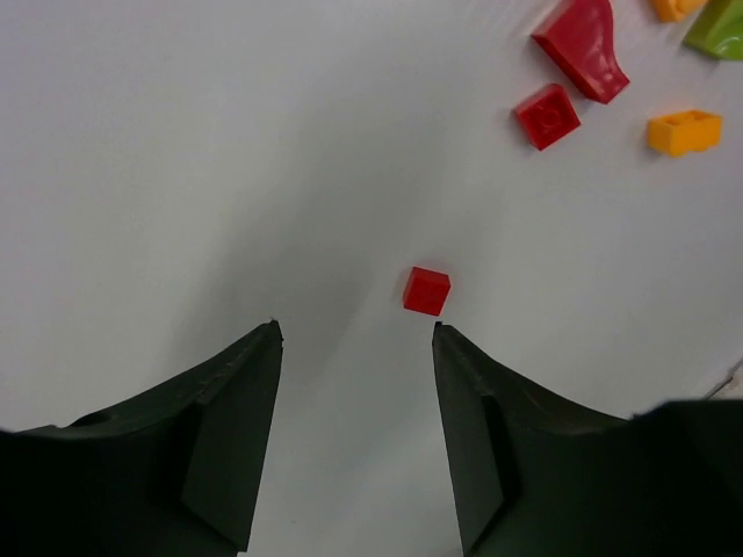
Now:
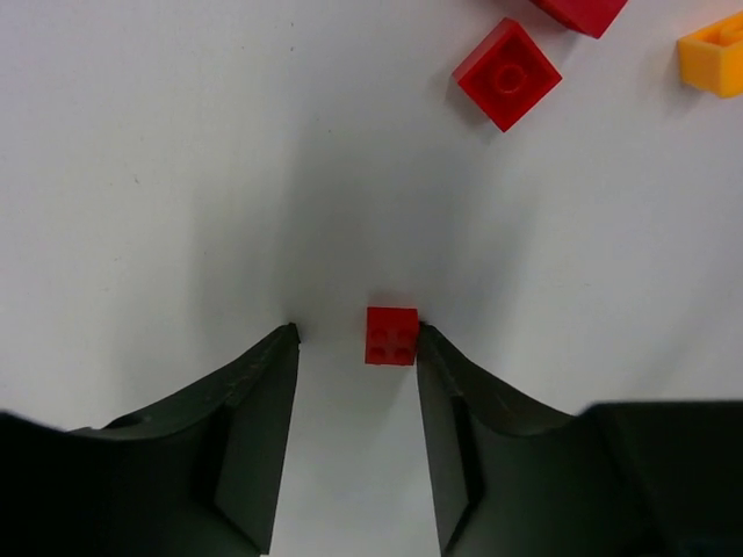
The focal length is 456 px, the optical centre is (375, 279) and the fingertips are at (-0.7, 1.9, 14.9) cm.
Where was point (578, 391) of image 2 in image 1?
[540, 368]
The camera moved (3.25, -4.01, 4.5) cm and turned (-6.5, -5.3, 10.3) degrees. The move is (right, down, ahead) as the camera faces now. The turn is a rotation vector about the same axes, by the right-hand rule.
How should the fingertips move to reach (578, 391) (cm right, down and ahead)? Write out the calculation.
Match in image 1: (540, 368)
Lens distortion: small
Without the rotation = (540, 368) rotated by (6.5, 5.3, -10.3) degrees = (596, 283)
Parallax in y = 283 - 391 = -108 px
Pixels from centre = 283 - 279 = 4 px
Depth = (focal length * move down - pixels from centre * move ahead) / parallax = (456 * (-4.01) - 4 * 4.5) / (-108) = (-1828.56 - 18) / (-108) = -1846.56 / (-108) = 17.1 cm
Right of the camera = (x - centre x) * depth / focal length = (578 - 375) * 17.1 / 456 = 7.6 cm
Down from the camera = (y - centre y) * depth / focal length = (391 - 279) * 17.1 / 456 = 4.2 cm
From the fingertips = (right, down, depth) - fingertips = (7.6, 4.2, 17.1) - (-0.7, 1.9, 14.9) = (8.3, 2.3, 2.2) cm
Between the fingers? no
